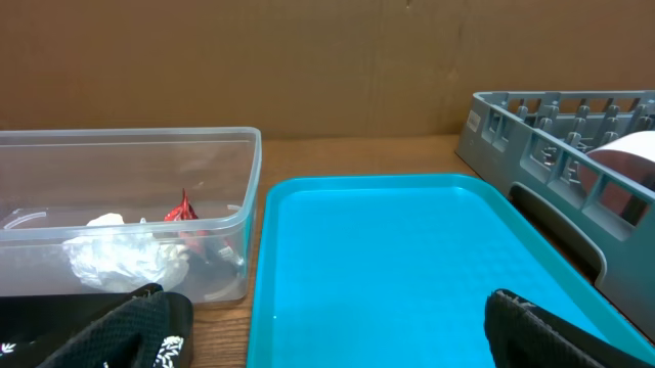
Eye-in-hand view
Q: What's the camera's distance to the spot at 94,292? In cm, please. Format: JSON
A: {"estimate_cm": 26.2}
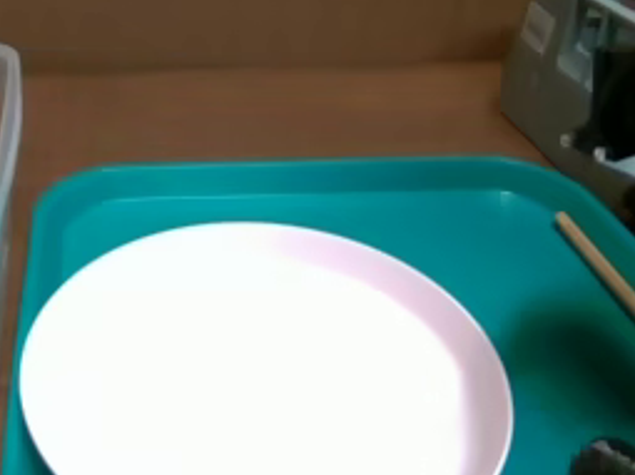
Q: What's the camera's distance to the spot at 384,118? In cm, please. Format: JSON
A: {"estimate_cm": 56.5}
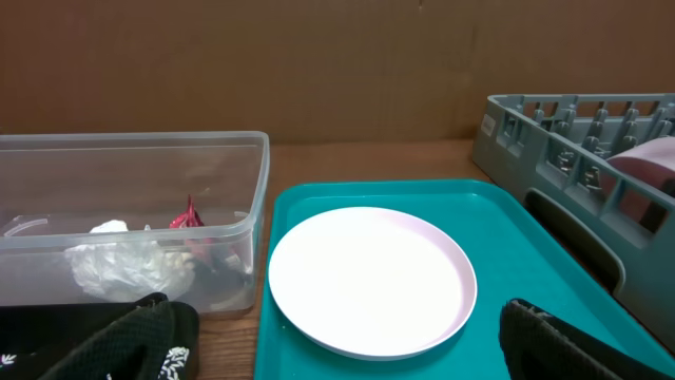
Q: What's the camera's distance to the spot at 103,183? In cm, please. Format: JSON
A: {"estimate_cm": 38.5}
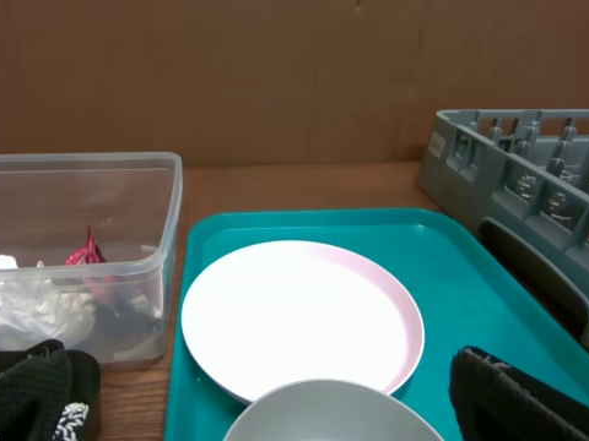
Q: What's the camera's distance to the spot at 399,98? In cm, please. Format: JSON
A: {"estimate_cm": 60.3}
